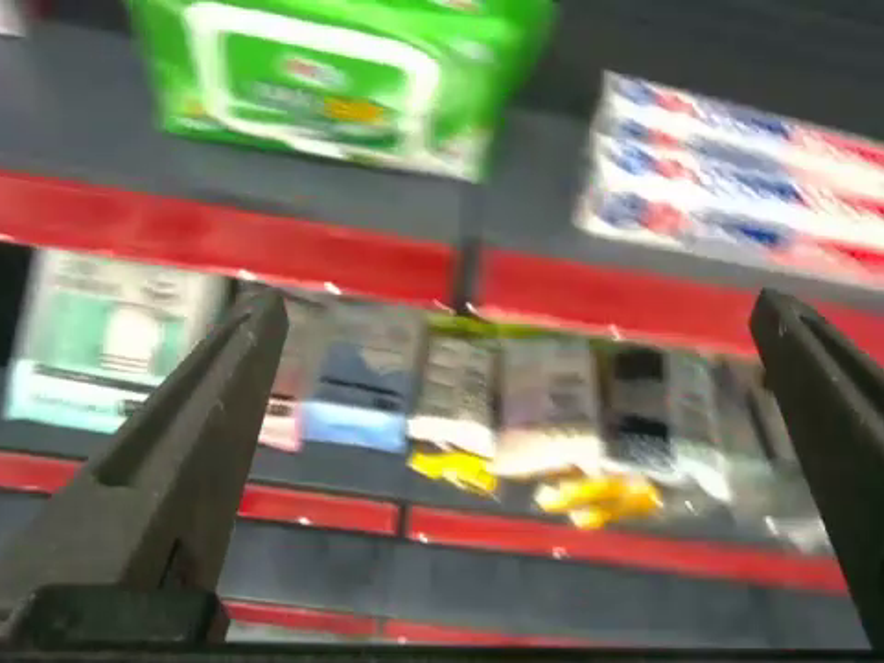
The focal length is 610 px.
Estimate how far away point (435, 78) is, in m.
0.296
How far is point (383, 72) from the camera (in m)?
0.293
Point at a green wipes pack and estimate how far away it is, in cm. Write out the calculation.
Pixel: (367, 81)
Edges: (157, 90), (512, 90)
Span in the image = 512 - 157 = 355 px
Actual span ~ 18.5 cm
Distance = focal length * actual span / span in the image = 610 * 18.5 / 355 = 31.8 cm
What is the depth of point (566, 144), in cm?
40.0
